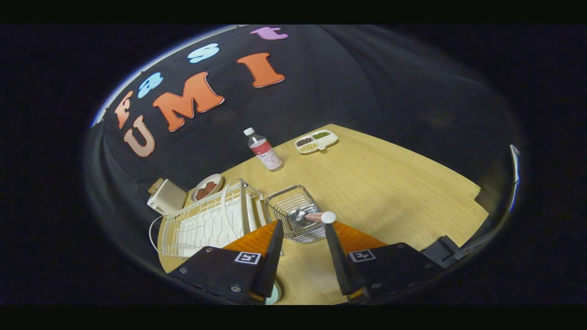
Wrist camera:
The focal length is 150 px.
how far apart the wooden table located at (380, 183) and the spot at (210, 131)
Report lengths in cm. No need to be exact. The wooden table located at (380, 183) and the spot at (210, 131) sit about 71 cm from each other.
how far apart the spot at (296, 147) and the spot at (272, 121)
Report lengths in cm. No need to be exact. The spot at (296, 147) and the spot at (272, 121) sit about 19 cm from each other.
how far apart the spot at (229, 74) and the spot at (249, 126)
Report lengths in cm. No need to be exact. The spot at (229, 74) and the spot at (249, 126) sit about 31 cm from each other.
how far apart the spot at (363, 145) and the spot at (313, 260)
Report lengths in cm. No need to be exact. The spot at (363, 145) and the spot at (313, 260) sit about 39 cm from each other.
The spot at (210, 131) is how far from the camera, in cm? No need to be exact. The spot at (210, 131) has a depth from the camera of 60 cm.
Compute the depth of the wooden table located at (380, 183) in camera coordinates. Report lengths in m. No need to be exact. The distance from the camera to the wooden table located at (380, 183) is 0.29 m.
